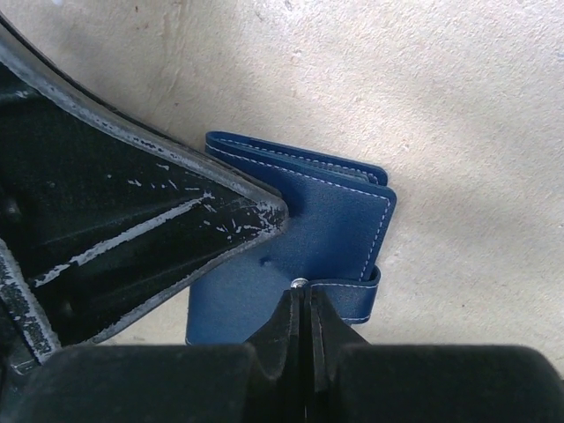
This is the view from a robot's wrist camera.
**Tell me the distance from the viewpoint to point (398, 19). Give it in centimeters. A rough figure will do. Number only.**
13

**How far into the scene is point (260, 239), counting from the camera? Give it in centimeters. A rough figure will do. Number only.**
13

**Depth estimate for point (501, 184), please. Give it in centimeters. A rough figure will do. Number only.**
14

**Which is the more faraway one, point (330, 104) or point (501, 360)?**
point (330, 104)

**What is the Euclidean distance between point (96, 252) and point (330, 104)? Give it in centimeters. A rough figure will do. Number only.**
10

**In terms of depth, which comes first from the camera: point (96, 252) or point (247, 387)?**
point (247, 387)

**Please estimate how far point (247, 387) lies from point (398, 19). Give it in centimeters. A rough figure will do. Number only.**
13

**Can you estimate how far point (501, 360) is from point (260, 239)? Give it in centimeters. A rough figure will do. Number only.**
11

